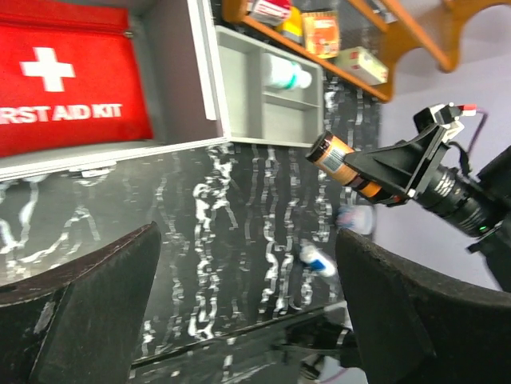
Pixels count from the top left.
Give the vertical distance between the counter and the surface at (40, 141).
3.2 centimetres
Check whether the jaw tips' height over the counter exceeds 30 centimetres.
no
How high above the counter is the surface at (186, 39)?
9.3 centimetres
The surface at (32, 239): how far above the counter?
0.0 centimetres
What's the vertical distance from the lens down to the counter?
35.0 centimetres
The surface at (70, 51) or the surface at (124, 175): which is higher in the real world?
the surface at (70, 51)
